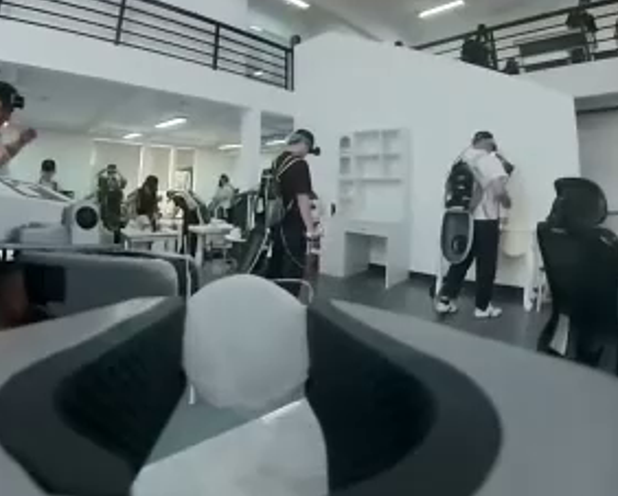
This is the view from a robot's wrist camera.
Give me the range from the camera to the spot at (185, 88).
3.81 m
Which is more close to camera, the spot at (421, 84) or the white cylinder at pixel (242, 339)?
the white cylinder at pixel (242, 339)
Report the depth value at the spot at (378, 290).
3.93 m
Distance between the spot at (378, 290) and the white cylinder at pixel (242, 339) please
3.93 m
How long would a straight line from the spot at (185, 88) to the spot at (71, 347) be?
4.58 m
